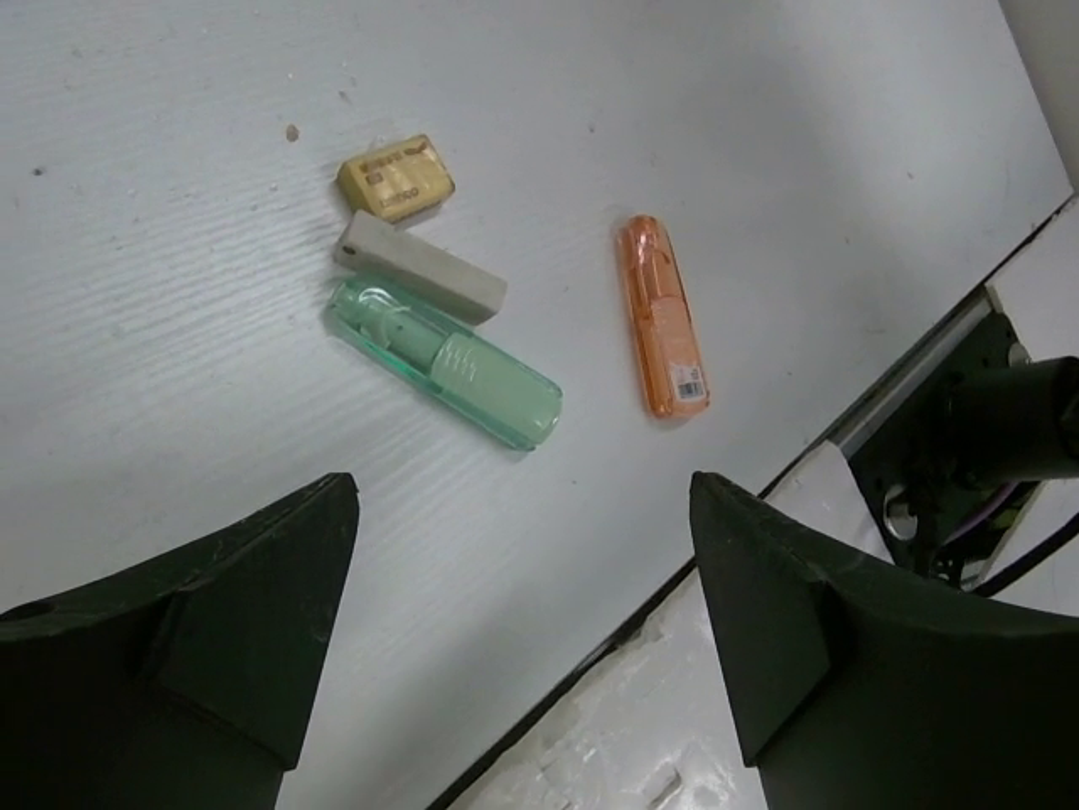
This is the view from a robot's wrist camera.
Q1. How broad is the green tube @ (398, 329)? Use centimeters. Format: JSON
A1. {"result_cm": 2.5}

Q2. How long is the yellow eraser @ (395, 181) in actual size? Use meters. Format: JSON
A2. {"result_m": 0.034}

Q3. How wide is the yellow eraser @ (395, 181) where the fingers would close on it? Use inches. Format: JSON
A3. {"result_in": 0.9}

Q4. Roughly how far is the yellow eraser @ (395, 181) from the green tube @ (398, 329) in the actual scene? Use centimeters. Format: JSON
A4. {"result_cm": 5.0}

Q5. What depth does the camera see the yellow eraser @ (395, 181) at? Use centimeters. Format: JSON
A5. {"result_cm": 21.5}

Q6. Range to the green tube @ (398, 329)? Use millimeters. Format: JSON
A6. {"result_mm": 210}

